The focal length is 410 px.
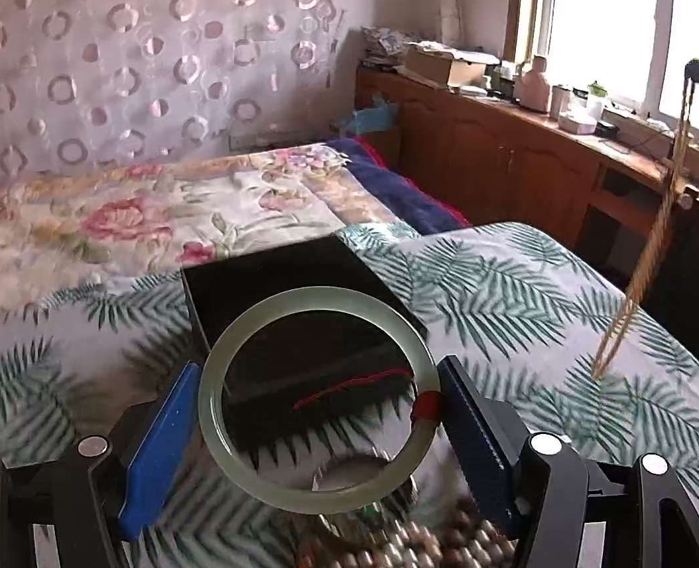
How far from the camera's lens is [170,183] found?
1189mm

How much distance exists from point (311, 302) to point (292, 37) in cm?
214.0

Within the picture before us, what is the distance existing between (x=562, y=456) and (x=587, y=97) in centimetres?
178.5

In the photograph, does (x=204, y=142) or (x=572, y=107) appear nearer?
(x=572, y=107)

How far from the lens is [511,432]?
0.084 metres

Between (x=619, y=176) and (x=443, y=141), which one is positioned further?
(x=443, y=141)

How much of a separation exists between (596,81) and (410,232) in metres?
1.120

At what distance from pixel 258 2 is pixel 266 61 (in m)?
0.323

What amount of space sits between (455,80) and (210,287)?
5.621 feet

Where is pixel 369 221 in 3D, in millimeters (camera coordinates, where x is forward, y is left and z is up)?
(1054, -52, 162)

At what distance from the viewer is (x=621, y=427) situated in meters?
0.255

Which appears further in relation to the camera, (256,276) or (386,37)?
(386,37)

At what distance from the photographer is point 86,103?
150.3 centimetres

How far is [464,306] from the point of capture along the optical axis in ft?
1.198

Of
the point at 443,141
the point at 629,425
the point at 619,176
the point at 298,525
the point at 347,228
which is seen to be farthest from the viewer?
the point at 443,141

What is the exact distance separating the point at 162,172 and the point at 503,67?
158.1 cm

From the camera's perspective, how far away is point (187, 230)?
96.0cm

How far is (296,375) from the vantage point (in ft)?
0.705

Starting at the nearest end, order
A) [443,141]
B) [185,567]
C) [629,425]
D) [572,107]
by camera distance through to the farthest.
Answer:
[185,567] → [629,425] → [572,107] → [443,141]

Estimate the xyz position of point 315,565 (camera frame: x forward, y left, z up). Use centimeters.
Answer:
(17.6, 1.5, -14.8)

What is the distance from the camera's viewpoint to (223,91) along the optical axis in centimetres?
184.5

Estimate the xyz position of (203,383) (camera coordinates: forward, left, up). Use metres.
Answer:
(0.113, 0.043, -0.030)

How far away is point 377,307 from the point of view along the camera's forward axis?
125 millimetres
